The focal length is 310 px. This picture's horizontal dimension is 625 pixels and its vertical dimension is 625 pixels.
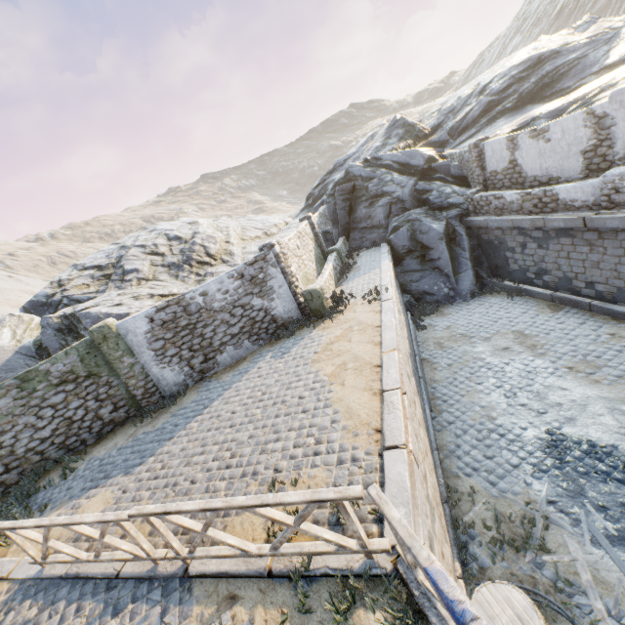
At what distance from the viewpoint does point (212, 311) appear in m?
10.7

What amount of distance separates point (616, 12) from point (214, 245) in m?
98.2

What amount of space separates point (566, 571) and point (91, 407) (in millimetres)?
12350

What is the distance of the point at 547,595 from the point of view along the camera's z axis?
17.4 ft

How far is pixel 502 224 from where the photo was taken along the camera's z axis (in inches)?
529

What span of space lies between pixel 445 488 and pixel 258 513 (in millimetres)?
5587

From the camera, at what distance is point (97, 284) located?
54.1 feet

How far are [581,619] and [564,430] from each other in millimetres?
3889

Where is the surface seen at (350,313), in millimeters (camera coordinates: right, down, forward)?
(1305, 51, 10844)

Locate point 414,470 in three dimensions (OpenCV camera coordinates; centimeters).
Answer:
(152, 235, 465)

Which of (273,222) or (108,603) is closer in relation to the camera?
(108,603)

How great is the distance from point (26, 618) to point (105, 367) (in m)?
6.00

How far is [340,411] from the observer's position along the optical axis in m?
6.49

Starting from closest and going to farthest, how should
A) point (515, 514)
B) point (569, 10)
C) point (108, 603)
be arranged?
point (108, 603)
point (515, 514)
point (569, 10)

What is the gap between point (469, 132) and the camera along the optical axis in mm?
21281

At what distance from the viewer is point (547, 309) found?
1206cm

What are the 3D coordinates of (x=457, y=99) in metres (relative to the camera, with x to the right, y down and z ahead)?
(11.51, -16.94, 24.81)

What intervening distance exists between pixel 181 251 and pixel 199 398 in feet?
36.2

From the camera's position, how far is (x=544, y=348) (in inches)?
407

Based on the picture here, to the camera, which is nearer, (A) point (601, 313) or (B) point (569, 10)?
(A) point (601, 313)

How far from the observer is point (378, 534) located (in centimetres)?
404

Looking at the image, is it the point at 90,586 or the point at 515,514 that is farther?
the point at 515,514

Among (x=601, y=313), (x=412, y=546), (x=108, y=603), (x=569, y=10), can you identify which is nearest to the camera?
(x=412, y=546)
